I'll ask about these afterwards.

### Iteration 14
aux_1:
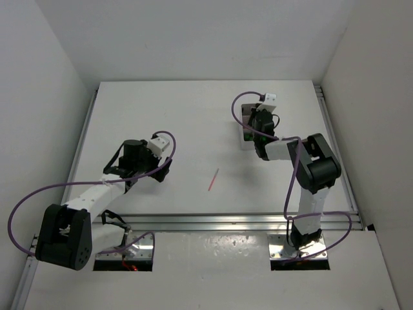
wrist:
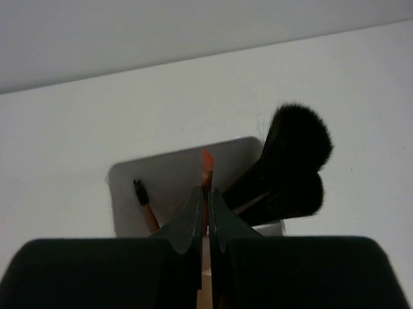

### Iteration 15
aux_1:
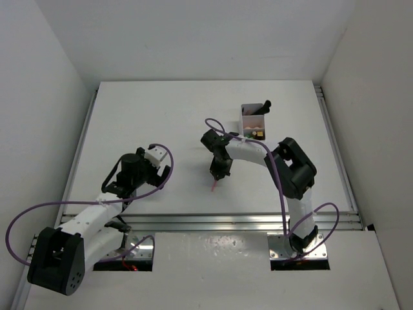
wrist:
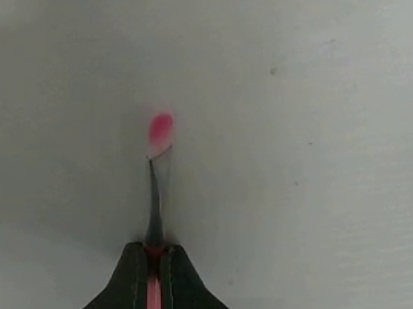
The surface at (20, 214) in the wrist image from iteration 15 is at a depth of 0.14 meters.

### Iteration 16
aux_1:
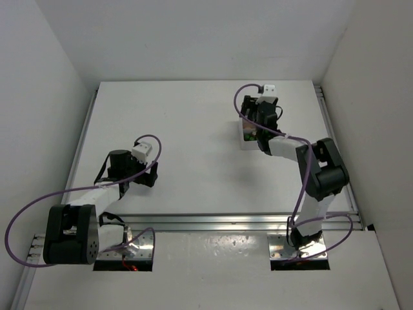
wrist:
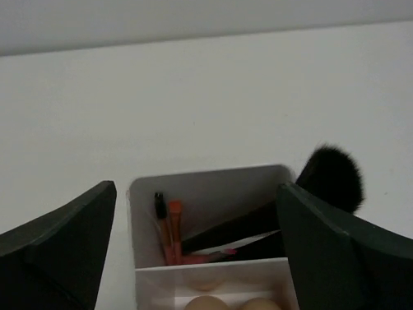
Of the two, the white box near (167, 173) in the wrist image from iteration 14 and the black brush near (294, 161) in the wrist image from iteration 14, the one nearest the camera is the black brush.
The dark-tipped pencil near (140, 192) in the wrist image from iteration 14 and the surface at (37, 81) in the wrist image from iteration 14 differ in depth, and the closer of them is the dark-tipped pencil near (140, 192) in the wrist image from iteration 14.
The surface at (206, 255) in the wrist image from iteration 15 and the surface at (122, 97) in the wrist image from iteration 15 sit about 0.05 meters from each other.
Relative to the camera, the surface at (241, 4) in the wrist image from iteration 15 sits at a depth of 0.10 meters.
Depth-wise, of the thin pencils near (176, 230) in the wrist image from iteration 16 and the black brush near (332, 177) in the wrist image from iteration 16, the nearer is the black brush.
